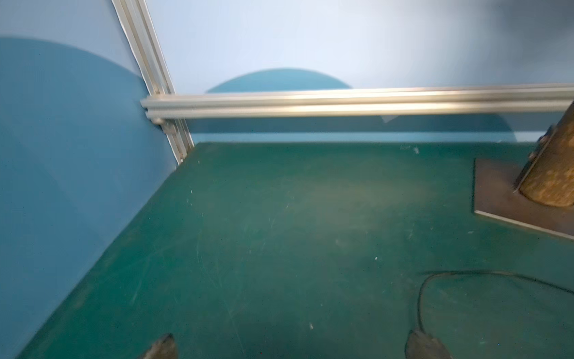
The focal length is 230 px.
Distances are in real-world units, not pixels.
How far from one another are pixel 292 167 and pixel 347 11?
8.56 inches

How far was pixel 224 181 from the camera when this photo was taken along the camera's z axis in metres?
0.363

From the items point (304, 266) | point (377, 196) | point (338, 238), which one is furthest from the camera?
point (377, 196)

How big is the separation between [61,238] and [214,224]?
18.1 cm

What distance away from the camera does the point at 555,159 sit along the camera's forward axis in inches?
9.94

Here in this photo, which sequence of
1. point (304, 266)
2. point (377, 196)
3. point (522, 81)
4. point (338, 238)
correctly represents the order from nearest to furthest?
point (304, 266) < point (338, 238) < point (377, 196) < point (522, 81)

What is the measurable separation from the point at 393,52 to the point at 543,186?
9.88 inches

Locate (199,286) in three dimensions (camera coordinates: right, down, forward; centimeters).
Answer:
(-9.0, 10.3, 22.6)

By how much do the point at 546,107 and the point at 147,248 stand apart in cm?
56.5

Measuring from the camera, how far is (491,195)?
294mm

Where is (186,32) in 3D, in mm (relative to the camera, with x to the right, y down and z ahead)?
(-159, -214, 391)

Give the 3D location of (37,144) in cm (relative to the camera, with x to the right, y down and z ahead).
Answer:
(-28.2, -3.6, 26.8)

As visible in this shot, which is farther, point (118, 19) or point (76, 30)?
point (118, 19)

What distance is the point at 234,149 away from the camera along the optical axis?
0.443 m

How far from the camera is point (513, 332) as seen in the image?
171mm

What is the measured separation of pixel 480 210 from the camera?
10.80 inches

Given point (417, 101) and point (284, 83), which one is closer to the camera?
point (417, 101)

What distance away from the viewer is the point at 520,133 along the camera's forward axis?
0.384 metres

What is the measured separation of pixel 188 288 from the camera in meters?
0.225

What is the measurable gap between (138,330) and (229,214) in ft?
0.487

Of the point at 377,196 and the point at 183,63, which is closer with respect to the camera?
the point at 377,196

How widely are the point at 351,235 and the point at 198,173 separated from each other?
0.267m

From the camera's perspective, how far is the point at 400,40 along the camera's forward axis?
35.0 centimetres
